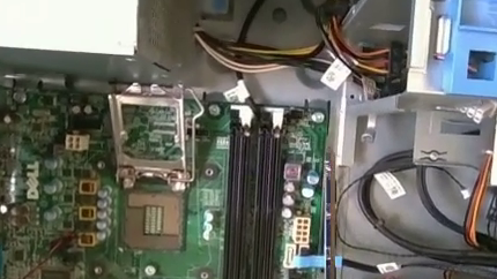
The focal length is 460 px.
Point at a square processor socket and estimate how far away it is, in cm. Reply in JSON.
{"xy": [153, 215], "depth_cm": 32.0}
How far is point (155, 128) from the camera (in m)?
0.315
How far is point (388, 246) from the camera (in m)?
0.346
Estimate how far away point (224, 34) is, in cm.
32.0
